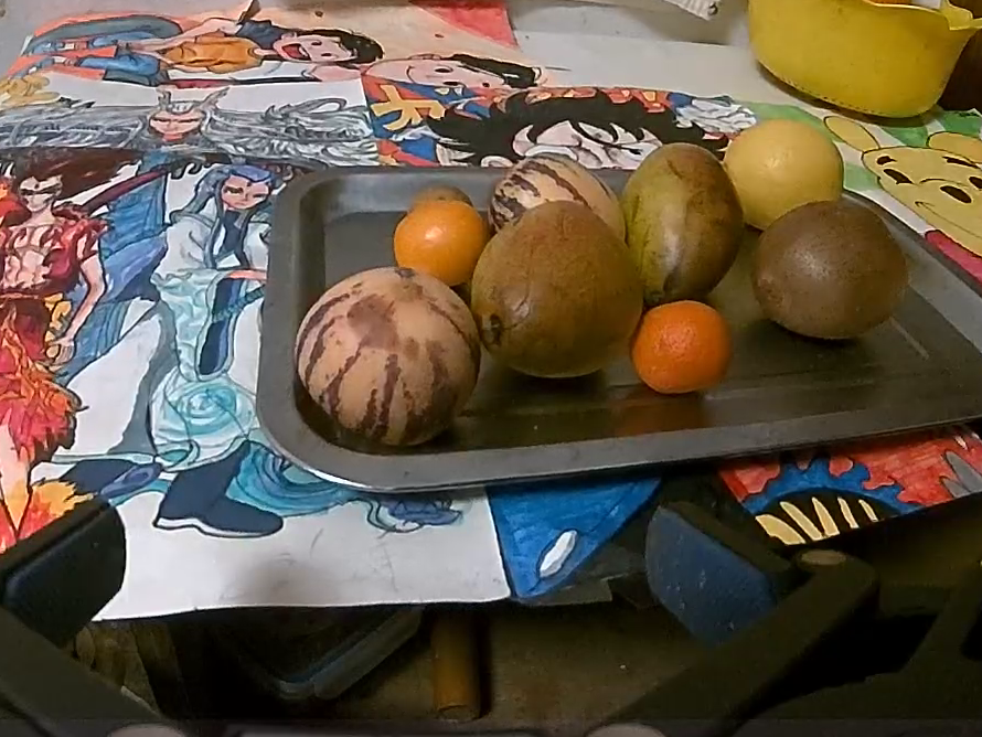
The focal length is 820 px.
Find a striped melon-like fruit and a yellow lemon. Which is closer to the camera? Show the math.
Striped melon-like fruit: pixel (387, 349), depth ≈ 21.2 cm
Yellow lemon: pixel (779, 164), depth ≈ 33.8 cm
Comparison: 21.2 < 33.8
Closer: striped melon-like fruit
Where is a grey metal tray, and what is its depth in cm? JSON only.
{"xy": [951, 360], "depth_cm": 27.3}
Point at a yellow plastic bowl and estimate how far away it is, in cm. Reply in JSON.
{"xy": [884, 61], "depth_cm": 48.1}
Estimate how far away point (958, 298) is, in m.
0.295
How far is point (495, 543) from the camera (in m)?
0.204
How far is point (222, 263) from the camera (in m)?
0.321
